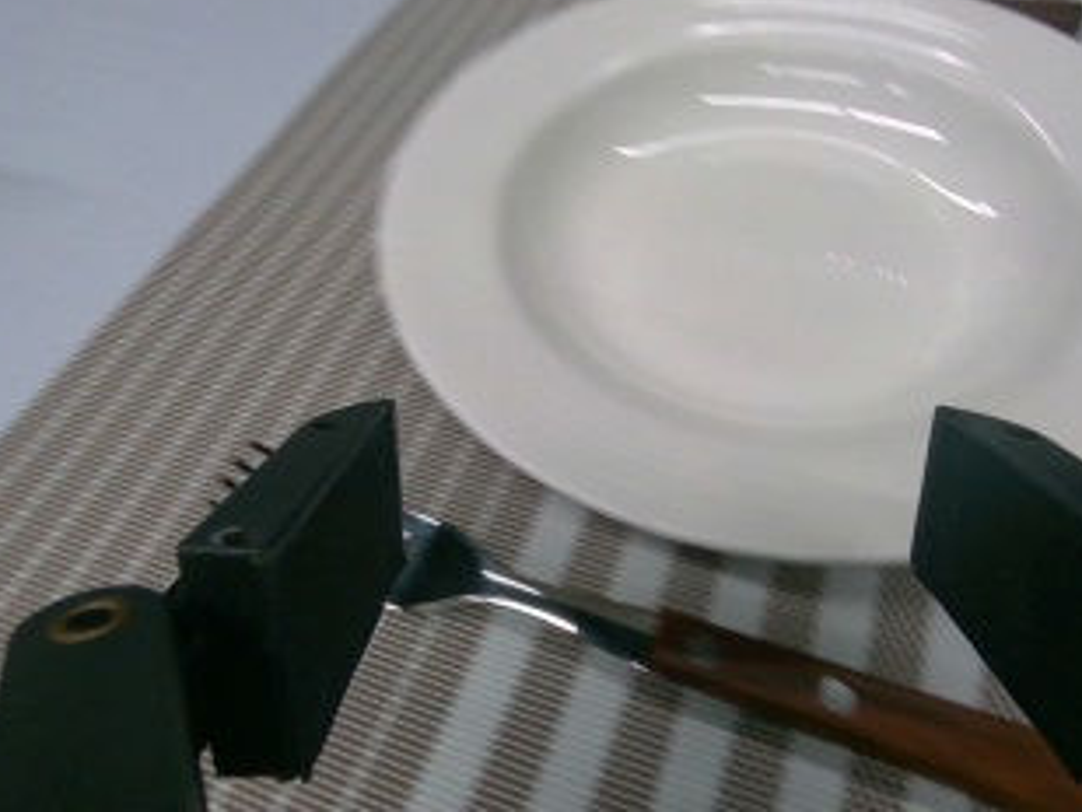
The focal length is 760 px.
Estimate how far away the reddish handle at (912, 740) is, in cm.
14.4
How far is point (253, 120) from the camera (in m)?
0.285
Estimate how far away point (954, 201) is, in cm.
22.5
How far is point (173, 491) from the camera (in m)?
0.194
